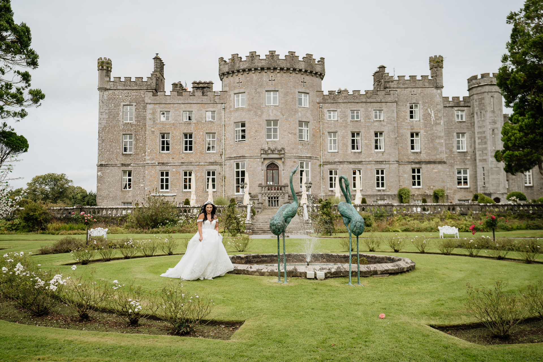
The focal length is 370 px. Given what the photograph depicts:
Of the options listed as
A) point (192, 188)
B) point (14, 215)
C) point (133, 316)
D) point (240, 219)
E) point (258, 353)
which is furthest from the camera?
point (192, 188)

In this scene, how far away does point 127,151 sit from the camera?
33.2 m

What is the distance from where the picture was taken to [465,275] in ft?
30.5

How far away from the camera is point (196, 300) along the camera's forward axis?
671 centimetres

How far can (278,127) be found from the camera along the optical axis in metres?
31.7

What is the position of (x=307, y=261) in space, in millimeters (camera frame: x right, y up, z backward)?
(1100, -2455, -11242)

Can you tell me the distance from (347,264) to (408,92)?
2774cm

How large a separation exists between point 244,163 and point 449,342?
2738 centimetres

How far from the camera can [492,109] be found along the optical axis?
33.5 meters

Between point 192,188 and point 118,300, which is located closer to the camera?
point 118,300

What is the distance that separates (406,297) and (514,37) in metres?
21.6

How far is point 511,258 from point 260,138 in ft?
73.1

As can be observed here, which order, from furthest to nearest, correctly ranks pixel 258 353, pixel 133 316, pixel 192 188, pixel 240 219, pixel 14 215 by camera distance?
pixel 192 188 → pixel 14 215 → pixel 240 219 → pixel 133 316 → pixel 258 353

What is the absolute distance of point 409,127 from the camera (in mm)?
33938

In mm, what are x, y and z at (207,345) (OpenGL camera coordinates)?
(-873, -2242, -5023)

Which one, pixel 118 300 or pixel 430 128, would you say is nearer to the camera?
pixel 118 300

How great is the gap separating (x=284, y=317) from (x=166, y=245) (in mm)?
9038

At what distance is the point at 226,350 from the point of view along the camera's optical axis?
4840 millimetres

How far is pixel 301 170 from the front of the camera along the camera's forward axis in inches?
1254

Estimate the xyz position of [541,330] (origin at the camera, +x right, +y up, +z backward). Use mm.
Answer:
(4126, -2291, -5637)

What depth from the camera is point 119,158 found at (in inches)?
1299

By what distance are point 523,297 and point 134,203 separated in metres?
30.6

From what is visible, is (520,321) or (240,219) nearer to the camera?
(520,321)
